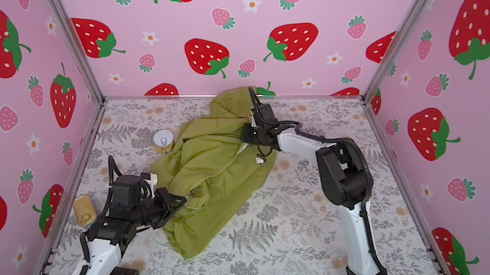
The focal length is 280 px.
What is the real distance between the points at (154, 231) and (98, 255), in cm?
35.8
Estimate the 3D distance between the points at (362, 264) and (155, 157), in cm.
72.6
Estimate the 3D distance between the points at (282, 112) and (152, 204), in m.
0.698
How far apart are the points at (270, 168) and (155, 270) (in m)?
0.494
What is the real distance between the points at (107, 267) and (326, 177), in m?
0.479
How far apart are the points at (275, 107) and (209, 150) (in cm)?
40.7
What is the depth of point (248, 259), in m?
0.825
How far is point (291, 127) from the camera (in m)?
0.803
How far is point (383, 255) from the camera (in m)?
0.832
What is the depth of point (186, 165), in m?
0.895
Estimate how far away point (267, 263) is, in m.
0.819
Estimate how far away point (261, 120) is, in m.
0.851
